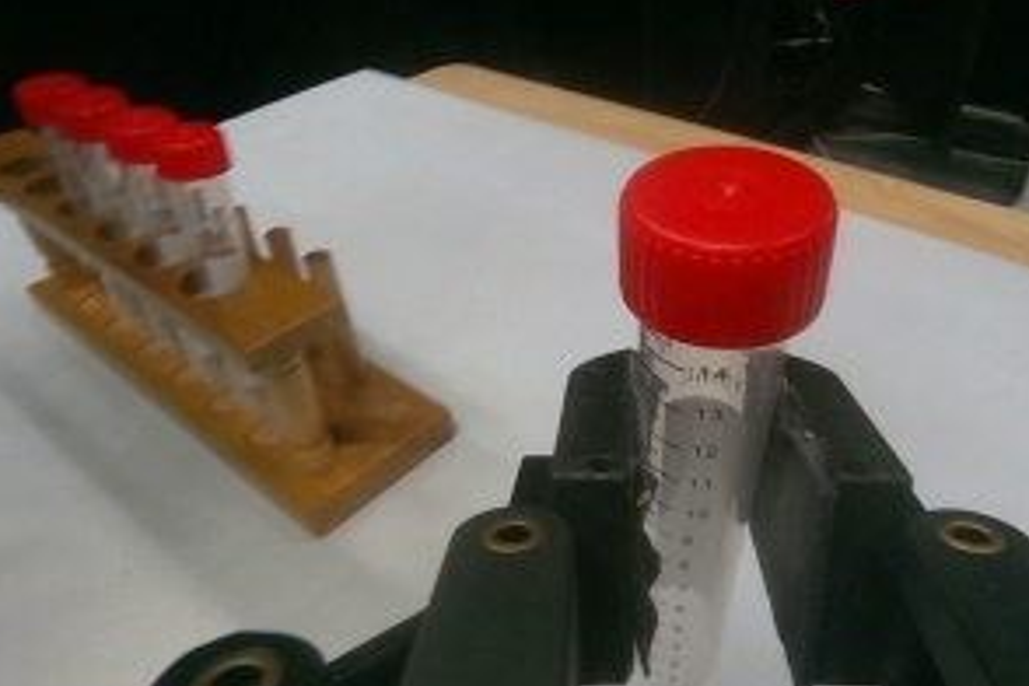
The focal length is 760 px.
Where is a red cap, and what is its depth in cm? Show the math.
Pixel: (729, 211)
Opposite edges: (621, 246), (831, 246)
Apparent size = 831 - 621 = 210 px
Real size ≈ 1.6 cm
Depth = focal length · real size / apparent size = 760 · 1.6 / 210 = 5.8 cm
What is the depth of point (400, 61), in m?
1.457
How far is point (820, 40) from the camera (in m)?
1.836
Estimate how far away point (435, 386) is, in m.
0.333
